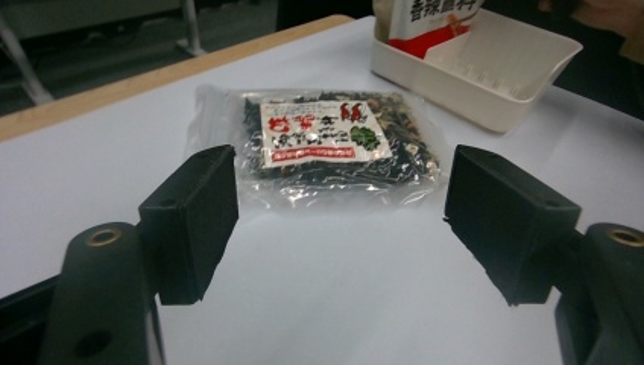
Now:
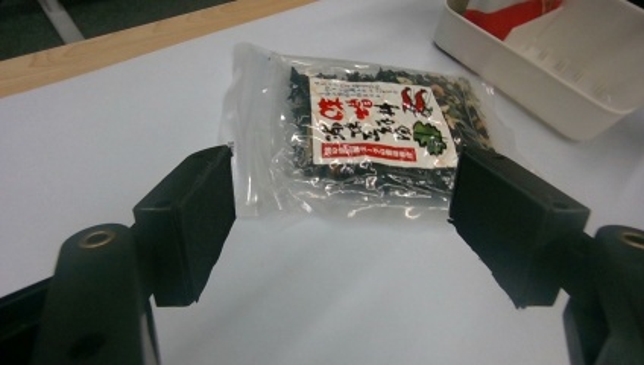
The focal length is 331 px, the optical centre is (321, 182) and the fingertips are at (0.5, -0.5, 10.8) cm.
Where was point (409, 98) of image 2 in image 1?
[347, 110]
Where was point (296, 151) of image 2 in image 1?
[250, 159]
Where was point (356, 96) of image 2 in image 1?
[300, 113]
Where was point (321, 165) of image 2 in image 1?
[272, 167]
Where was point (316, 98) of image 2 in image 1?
[266, 118]
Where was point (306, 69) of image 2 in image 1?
[257, 98]
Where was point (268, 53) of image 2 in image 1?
[225, 91]
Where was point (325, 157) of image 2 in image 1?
[275, 161]
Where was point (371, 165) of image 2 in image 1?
[315, 163]
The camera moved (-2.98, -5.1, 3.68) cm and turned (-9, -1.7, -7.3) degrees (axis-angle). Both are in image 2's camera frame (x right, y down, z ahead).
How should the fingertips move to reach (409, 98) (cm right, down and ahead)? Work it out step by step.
Same point in image 1: (347, 110)
Lens distortion: small
Without the rotation = (347, 110) rotated by (9, 1.7, 7.3) degrees = (371, 58)
Parallax in y = 58 - 98 = -40 px
Pixels from centre = 58 - 182 = -124 px
Depth = (focal length * move down - pixels from centre * move ahead) / parallax = (331 * (-5.1) - (-124) * 3.68) / (-40) = (-1688.1 - (-456.32)) / (-40) = -1231.78 / (-40) = 30.8 cm
Right of the camera = (x - centre x) * depth / focal length = (409 - 321) * 30.8 / 331 = 8.2 cm
Down from the camera = (y - centre y) * depth / focal length = (98 - 182) * 30.8 / 331 = -7.8 cm
From the fingertips = (right, down, depth) - fingertips = (8.2, -7.8, 30.8) - (0.5, -0.5, 10.8) = (7.7, -7.3, 20.0) cm
If I closed now, would that point be between the fingertips? no
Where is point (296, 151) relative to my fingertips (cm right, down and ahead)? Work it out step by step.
Same point in image 1: (250, 159)
Lens distortion: small
Without the rotation = (250, 159) rotated by (9, 1.7, 7.3) degrees = (265, 98)
Parallax in y = 98 - 151 = -53 px
Pixels from centre = 98 - 182 = -84 px
Depth = (focal length * move down - pixels from centre * move ahead) / parallax = (331 * (-5.1) - (-84) * 3.68) / (-53) = (-1688.1 - (-309.12)) / (-53) = -1378.98 / (-53) = 26.0 cm
Right of the camera = (x - centre x) * depth / focal length = (296 - 321) * 26.0 / 331 = -2.0 cm
Down from the camera = (y - centre y) * depth / focal length = (151 - 182) * 26.0 / 331 = -2.4 cm
From the fingertips = (right, down, depth) - fingertips = (-2.0, -2.4, 26.0) - (0.5, -0.5, 10.8) = (-2.5, -1.9, 15.2) cm
If I closed now, would that point be between the fingertips? no
